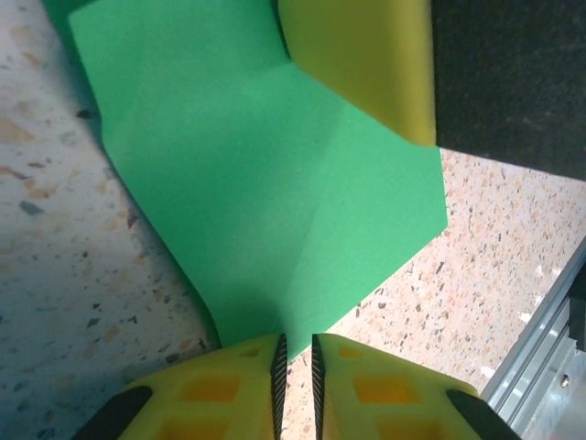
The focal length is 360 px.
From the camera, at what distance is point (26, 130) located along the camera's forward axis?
2.15 inches

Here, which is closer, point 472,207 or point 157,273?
point 157,273

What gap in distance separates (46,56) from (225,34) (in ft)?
0.102

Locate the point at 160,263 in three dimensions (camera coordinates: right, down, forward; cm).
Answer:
(-2.7, 0.9, 7.1)

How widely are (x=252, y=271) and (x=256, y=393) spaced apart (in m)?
0.030

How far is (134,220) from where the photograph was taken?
67 mm

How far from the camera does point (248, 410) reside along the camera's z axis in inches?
2.21

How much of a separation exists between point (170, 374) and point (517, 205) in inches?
6.72

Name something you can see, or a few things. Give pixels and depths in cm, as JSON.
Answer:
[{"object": "paper", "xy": [266, 174], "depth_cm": 8.2}, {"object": "aluminium rail", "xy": [540, 348], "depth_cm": 23.5}]

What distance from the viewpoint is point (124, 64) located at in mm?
61

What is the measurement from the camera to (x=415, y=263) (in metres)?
0.126

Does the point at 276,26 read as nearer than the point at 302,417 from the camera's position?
Yes

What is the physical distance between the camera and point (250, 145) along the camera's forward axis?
7.8cm

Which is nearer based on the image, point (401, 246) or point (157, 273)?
point (157, 273)

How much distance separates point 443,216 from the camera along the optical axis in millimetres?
130

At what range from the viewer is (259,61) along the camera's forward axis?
7.5 cm

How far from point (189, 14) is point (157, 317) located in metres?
0.059

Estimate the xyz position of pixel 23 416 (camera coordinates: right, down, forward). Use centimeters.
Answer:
(-4.7, 3.4, 6.2)
